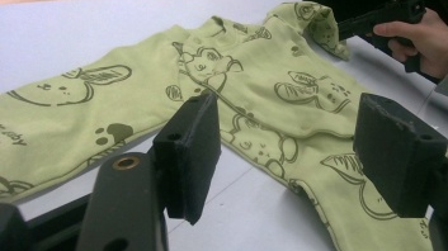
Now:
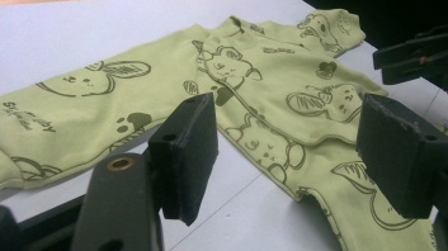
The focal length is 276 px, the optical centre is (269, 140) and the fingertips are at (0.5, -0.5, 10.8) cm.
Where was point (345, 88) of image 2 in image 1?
[331, 81]
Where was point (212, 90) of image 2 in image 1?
[196, 93]
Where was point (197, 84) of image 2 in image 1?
[179, 88]
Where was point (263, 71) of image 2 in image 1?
[246, 70]
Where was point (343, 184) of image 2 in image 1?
[331, 175]
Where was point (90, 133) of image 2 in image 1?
[65, 145]
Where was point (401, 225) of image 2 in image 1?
[391, 214]
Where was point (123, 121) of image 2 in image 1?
[102, 131]
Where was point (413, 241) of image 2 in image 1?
[402, 230]
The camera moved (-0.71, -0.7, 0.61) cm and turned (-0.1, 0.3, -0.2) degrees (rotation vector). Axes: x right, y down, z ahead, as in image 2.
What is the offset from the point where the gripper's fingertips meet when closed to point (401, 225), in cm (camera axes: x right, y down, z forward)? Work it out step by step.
Match in image 1: (391, 214)
Lens distortion: small
Without the rotation = (391, 214) rotated by (0.1, -0.3, 0.2) degrees = (389, 214)
Disparity in x = 389 - 401 = -12 px
Pixels from centre = 389 - 269 = 120 px
Depth = (focal length × move right - pixels from centre × move ahead) / disparity = (276 × (-0.71) - 120 × 0.61) / (-12) = (-195.96 - 73.2) / (-12) = -269.16 / (-12) = 22.4 cm
Right of the camera = (x - centre x) × depth / focal length = (401 - 269) × 22.4 / 276 = 10.7 cm
Down from the camera = (y - centre y) × depth / focal length = (225 - 140) × 22.4 / 276 = 6.9 cm
Offset = (right, down, depth) - fingertips = (10.7, 6.9, 22.4) - (0.5, -0.5, 10.8) = (10.2, 7.4, 11.6) cm
Would the fingertips close on that exact spot? no
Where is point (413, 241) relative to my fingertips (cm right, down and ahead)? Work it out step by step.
Match in image 1: (402, 230)
Lens distortion: small
Without the rotation = (402, 230) rotated by (0.1, -0.3, 0.2) degrees = (400, 230)
Disparity in x = 400 - 413 = -13 px
Pixels from centre = 400 - 269 = 131 px
Depth = (focal length × move right - pixels from centre × move ahead) / disparity = (276 × (-0.71) - 131 × 0.61) / (-13) = (-195.96 - 79.91) / (-13) = -275.87 / (-13) = 21.2 cm
Right of the camera = (x - centre x) × depth / focal length = (413 - 269) × 21.2 / 276 = 11.1 cm
Down from the camera = (y - centre y) × depth / focal length = (241 - 140) × 21.2 / 276 = 7.8 cm
Offset = (right, down, depth) - fingertips = (11.1, 7.8, 21.2) - (0.5, -0.5, 10.8) = (10.6, 8.3, 10.4) cm
Would the fingertips close on that exact spot? no
